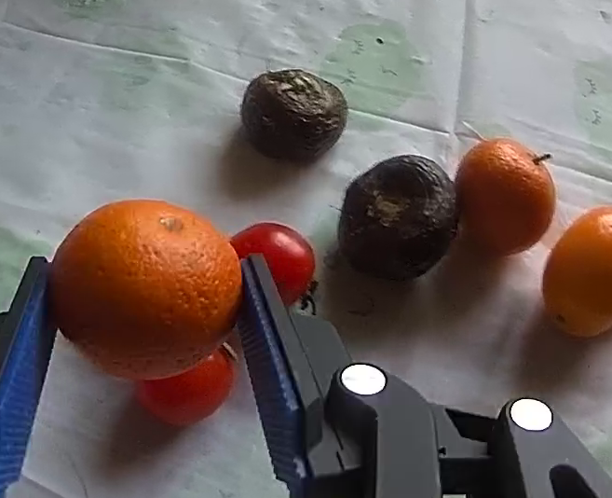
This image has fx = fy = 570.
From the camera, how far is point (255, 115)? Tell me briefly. Roughly 8.0 inches.
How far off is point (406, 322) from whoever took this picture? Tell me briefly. Maybe 7.3 inches.
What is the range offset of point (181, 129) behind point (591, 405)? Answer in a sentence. It's 1.7 inches farther away.
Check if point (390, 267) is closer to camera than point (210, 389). no
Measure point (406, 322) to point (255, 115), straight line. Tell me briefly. Just about 3.6 inches.
